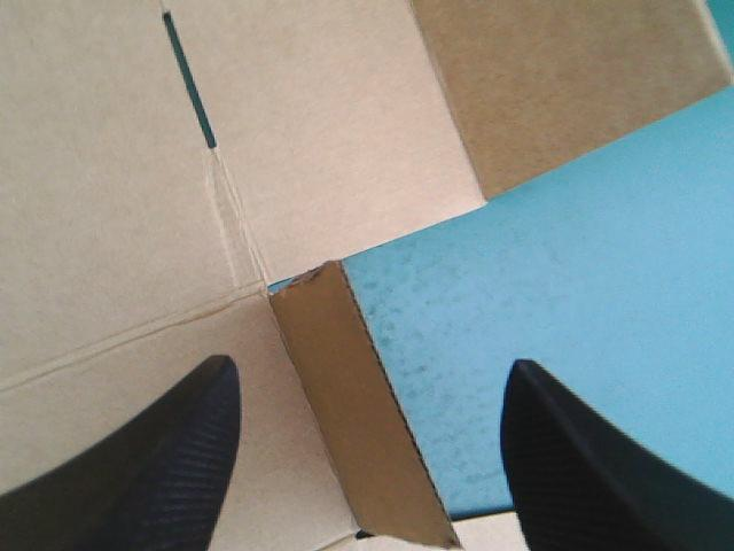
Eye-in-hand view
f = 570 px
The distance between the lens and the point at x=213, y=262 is 22.6 centimetres.
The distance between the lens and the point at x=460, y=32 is 26.0 centimetres.
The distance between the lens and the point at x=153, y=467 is 7.8 centimetres.
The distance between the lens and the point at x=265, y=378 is 22.3 centimetres.
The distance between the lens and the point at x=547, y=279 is 25.4 centimetres.
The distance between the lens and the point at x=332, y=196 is 24.0 centimetres.
